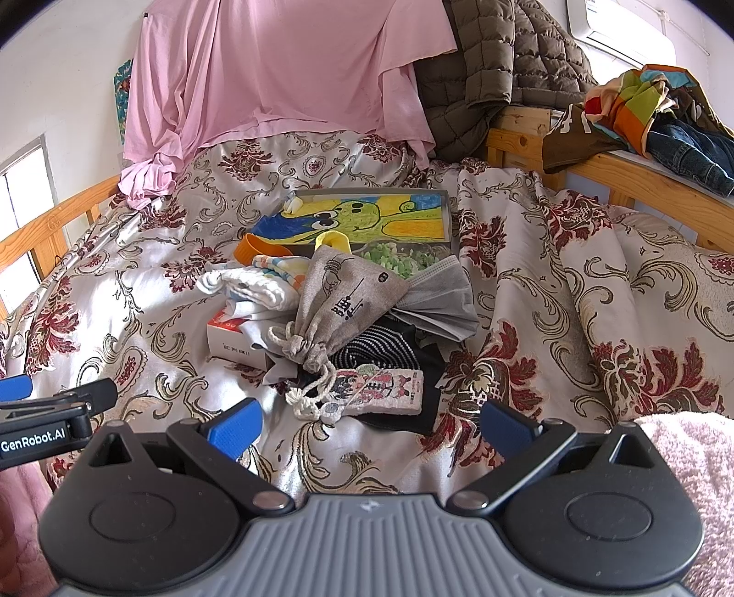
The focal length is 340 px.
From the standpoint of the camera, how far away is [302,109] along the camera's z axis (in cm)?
101.8

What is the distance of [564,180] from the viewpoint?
562 millimetres

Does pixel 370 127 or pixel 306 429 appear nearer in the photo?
pixel 306 429

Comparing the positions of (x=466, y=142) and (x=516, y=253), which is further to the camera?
(x=466, y=142)

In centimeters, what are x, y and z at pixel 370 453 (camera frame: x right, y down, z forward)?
(-0.1, 10.8, 26.2)

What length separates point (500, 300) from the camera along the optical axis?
0.355 m

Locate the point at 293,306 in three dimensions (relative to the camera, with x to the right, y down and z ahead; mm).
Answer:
(-83, -14, 357)

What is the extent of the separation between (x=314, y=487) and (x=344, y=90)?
4.024 feet

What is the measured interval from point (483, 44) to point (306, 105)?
0.650 meters

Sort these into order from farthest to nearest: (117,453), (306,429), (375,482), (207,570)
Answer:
1. (306,429)
2. (375,482)
3. (117,453)
4. (207,570)

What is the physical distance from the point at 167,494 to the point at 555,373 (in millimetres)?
326

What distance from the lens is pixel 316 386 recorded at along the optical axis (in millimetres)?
316

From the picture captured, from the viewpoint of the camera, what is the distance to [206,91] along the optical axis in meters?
0.916

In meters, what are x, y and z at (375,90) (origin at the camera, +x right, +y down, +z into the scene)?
(0.011, -0.801, 0.997)

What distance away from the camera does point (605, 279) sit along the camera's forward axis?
29.9cm

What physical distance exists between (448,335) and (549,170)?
49.2 cm

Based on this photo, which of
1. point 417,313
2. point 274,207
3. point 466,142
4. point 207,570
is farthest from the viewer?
point 466,142

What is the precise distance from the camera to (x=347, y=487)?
236mm

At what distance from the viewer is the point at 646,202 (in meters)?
0.376

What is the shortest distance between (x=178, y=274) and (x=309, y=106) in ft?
2.879

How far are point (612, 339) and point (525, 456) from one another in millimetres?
270

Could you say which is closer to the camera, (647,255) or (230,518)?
(230,518)

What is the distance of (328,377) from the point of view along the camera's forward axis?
32.2 cm
